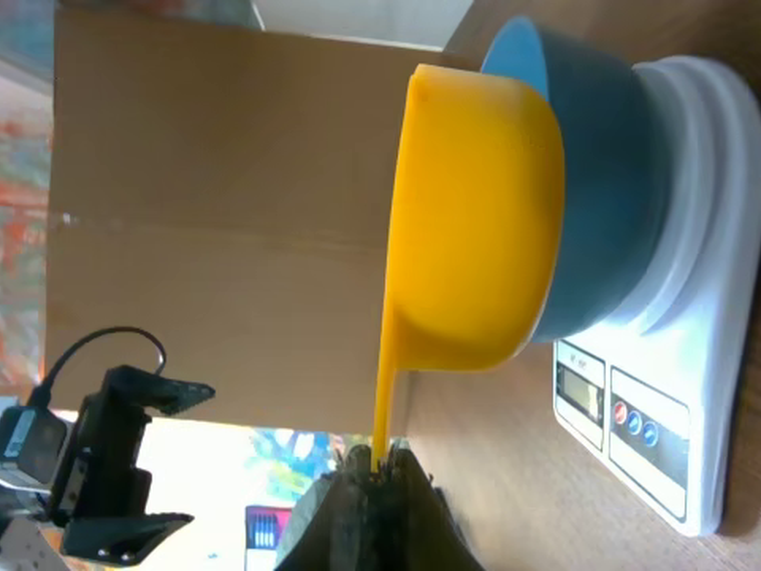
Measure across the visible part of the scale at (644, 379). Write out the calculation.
True size ≈ 21.7 cm
Edges: (629, 488), (693, 58)
Apparent size = √((693 − 629)² + (488 − 58)²) = 435 px
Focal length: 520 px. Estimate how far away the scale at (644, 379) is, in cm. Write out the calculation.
Distance from the camera = focal length × true size ÷ apparent size = 520 × 21.7 ÷ 435 = 25.9 cm
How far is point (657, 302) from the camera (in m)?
0.231
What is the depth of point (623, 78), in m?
0.217
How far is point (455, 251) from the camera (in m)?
0.098
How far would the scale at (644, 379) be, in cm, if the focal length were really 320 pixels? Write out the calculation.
Distance from the camera = focal length × true size ÷ apparent size = 320 × 21.7 ÷ 435 = 16.0 cm
